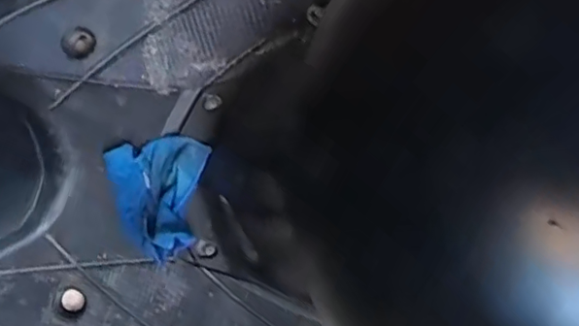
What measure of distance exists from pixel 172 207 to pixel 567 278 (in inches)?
17.14

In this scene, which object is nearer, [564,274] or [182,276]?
[564,274]

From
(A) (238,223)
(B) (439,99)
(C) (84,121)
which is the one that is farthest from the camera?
(C) (84,121)

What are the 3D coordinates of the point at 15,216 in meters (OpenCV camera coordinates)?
(-0.255, 0.050, 0.533)

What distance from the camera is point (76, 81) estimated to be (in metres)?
0.57

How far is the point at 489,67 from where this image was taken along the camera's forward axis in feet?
0.79

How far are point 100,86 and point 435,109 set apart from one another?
40.2 centimetres

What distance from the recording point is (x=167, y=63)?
1.863ft

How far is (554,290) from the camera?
0.17 meters

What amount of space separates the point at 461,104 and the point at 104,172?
40.8 centimetres

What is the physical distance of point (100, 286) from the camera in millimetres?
562

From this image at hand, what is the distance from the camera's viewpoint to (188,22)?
570 mm

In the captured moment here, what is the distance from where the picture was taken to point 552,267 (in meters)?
0.17

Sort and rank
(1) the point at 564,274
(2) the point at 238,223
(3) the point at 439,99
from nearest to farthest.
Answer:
(1) the point at 564,274 < (3) the point at 439,99 < (2) the point at 238,223

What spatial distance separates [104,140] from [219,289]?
7.30 inches

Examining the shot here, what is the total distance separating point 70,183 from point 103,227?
54mm

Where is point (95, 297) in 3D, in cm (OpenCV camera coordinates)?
(-19.0, 13.2, 56.2)

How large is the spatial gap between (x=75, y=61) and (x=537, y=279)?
50.1 cm

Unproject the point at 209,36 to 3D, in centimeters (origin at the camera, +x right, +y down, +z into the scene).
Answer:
(-7.9, -12.6, 56.8)

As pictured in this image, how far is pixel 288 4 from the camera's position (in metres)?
0.55

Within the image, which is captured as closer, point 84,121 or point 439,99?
point 439,99

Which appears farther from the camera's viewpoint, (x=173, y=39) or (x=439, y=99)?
(x=173, y=39)

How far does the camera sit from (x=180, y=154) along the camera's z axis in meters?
0.56
